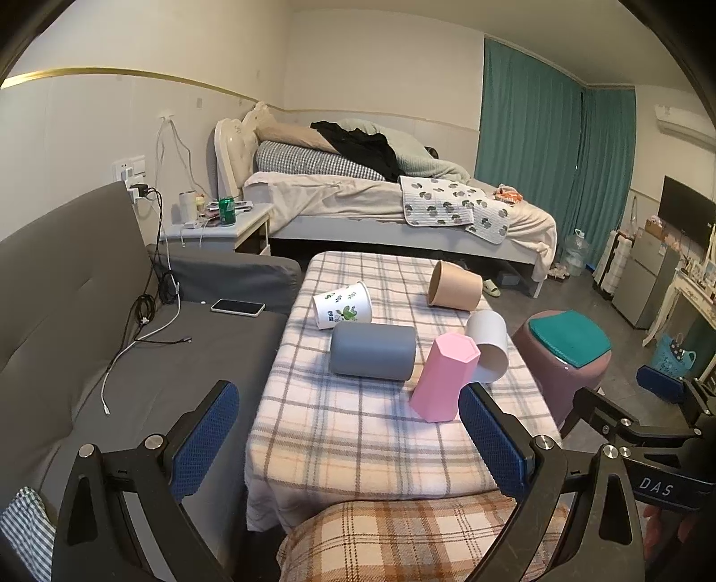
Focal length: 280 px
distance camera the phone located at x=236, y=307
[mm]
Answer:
Approximately 808 mm
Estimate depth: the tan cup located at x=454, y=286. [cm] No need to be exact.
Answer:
Approximately 47 cm
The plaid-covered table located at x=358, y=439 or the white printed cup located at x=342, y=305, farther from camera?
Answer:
The white printed cup
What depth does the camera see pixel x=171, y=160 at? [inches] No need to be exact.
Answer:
Approximately 36 in
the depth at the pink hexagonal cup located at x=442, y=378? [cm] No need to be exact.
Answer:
Approximately 27 cm
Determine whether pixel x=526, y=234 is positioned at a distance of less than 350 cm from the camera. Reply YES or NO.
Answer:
YES
